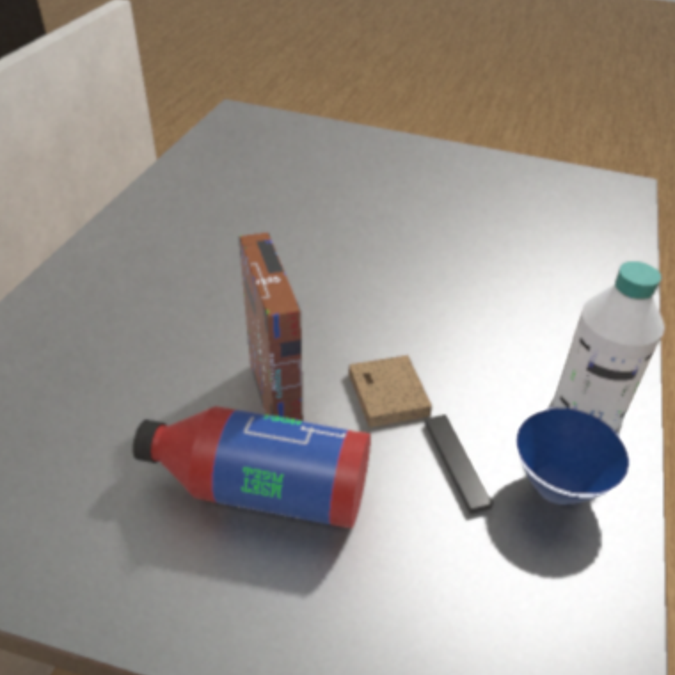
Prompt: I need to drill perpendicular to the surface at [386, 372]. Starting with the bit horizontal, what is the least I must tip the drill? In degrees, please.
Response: roughly 90 degrees

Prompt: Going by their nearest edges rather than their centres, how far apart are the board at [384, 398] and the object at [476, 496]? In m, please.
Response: roughly 0.008 meters

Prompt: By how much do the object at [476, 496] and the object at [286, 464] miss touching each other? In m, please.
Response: roughly 0.062 meters

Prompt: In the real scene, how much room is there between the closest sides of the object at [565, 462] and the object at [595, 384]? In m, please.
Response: roughly 0.025 meters

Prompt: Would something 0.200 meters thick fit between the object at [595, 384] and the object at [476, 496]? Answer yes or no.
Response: no

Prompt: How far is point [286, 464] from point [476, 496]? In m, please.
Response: roughly 0.148 meters

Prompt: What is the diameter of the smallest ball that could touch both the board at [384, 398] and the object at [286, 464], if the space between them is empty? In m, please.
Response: roughly 0.049 meters

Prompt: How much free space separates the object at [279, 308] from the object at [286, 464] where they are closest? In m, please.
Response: roughly 0.007 meters

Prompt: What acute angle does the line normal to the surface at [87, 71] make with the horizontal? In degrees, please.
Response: roughly 0 degrees

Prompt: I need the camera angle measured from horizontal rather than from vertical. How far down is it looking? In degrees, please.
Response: roughly 41 degrees

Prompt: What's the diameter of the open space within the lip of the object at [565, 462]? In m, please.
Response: roughly 0.082 meters

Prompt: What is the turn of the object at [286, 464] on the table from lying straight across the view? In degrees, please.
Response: roughly 13 degrees

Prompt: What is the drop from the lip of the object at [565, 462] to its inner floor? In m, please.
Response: roughly 0.040 meters

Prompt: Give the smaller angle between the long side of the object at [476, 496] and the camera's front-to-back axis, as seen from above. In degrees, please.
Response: roughly 17 degrees

